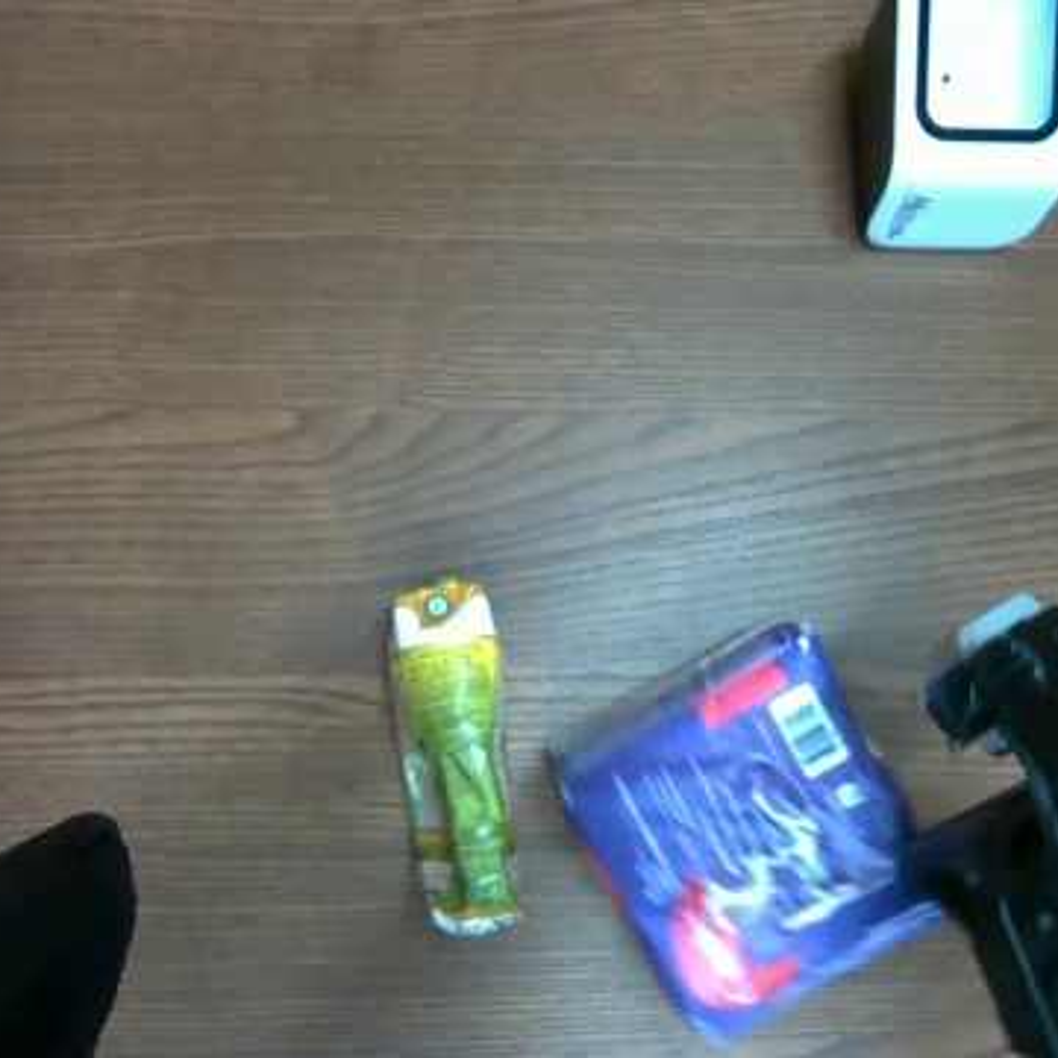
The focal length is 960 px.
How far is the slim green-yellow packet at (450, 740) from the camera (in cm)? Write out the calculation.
Real size ≈ 13.5 cm
Endpoints: (437, 583), (467, 932)
Size in pixels = √((467 - 437)² + (932 - 583)²) = 350 px
Distance = focal length · real size / size in pixels = 960 · 13.5 / 350 = 37.0 cm
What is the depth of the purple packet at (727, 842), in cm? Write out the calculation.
Real size ≈ 11.8 cm
Endpoints: (620, 904), (878, 756)
Size in pixels = √((878 - 620)² + (904 - 756)²) = 297 px
Distance = focal length · real size / size in pixels = 960 · 11.8 / 297 = 38.1 cm
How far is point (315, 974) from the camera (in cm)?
40.2
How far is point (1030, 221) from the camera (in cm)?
47.1
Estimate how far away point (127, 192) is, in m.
0.459
